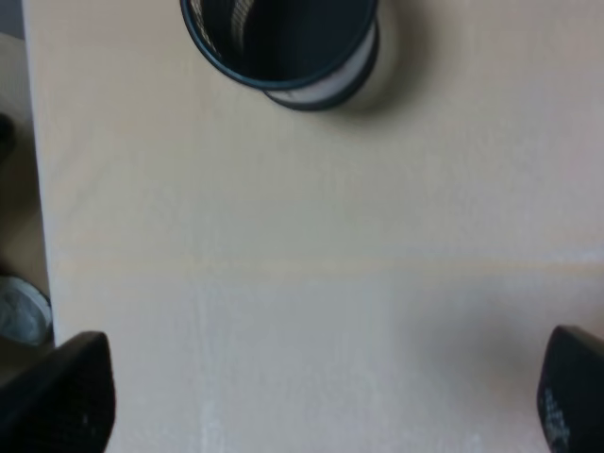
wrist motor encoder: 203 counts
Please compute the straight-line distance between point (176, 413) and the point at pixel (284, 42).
8.5 inches.
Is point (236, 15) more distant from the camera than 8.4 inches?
Yes.
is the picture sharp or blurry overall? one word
blurry
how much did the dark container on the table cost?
i can't tell its price from a photo.
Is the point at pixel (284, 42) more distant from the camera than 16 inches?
No.
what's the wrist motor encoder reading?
203 counts
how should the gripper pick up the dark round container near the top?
gently, by the rim or sides
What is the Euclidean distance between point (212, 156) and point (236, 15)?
3.0 inches.
